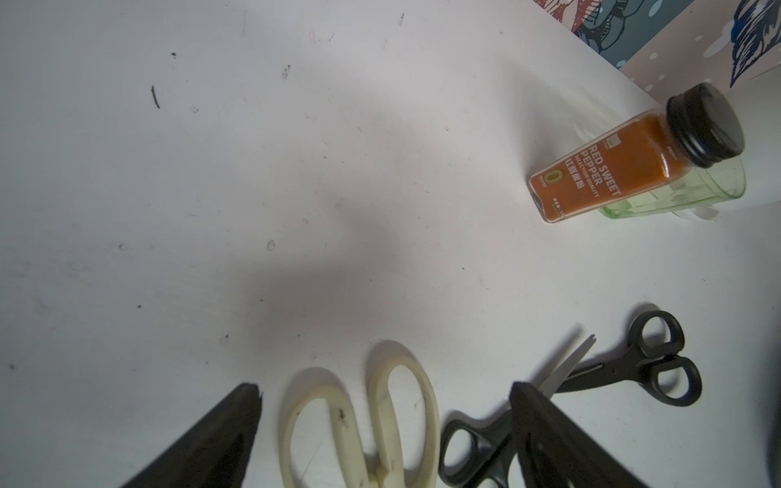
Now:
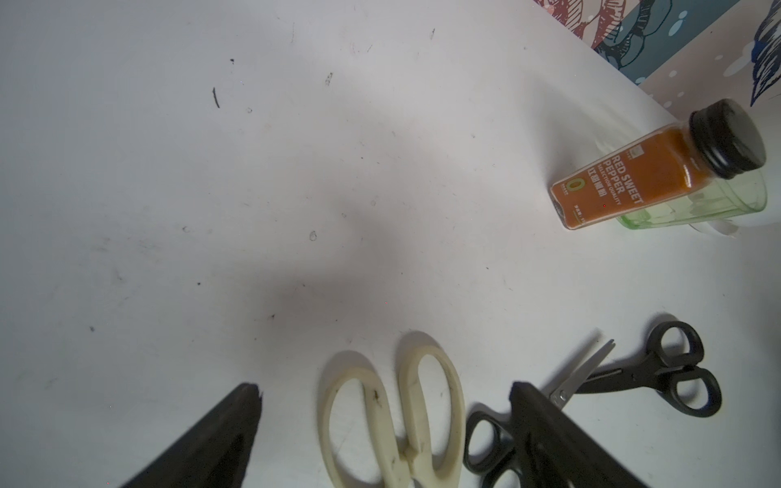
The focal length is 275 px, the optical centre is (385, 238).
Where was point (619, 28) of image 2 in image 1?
[599, 10]
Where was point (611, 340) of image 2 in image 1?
[592, 335]
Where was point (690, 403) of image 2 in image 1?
[670, 392]
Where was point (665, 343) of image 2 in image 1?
[646, 333]
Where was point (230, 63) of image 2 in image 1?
[170, 58]
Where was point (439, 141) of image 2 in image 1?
[410, 135]
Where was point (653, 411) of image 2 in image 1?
[634, 404]
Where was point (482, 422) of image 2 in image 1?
[459, 431]
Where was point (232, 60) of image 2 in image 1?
[173, 54]
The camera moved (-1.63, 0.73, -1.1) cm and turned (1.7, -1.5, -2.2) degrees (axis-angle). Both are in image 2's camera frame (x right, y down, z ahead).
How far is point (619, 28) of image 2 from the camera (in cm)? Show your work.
Match in image 1: (599, 10)
Lens distortion: small, but non-square pixels can throw off triangulation
Estimated depth ≈ 35.7 cm
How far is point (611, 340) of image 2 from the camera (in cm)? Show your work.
Match in image 1: (592, 335)
Lens distortion: small
Without the rotation = (592, 335) rotated by (-1.7, 1.5, 2.2) degrees = (602, 355)
Shift in y = 355 - 340 = 15 px
Pixels from centre = 355 - 238 = 117 px
Depth = (focal length × move down - pixels from centre × move ahead) / shift = (275 × 0.73 - 117 × (-1.1)) / 15 = (200.75 - (-128.7)) / 15 = 329.45 / 15 = 22.0 cm
